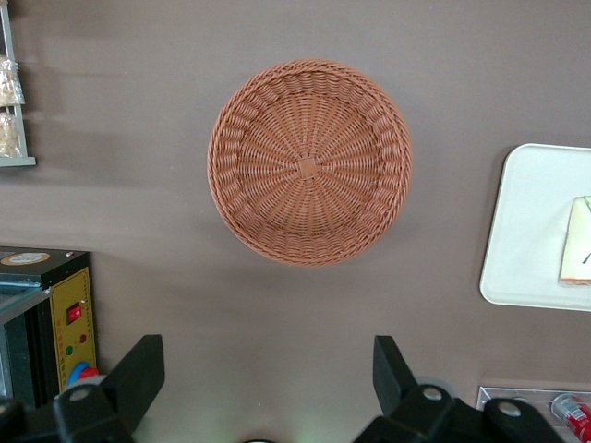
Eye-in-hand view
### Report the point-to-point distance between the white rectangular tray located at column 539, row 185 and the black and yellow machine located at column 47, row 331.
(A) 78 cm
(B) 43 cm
A

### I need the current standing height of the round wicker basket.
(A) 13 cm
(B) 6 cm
B

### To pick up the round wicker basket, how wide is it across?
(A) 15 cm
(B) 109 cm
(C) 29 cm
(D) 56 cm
C

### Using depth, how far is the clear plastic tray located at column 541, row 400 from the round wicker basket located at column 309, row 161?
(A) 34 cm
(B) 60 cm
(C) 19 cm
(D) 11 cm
B

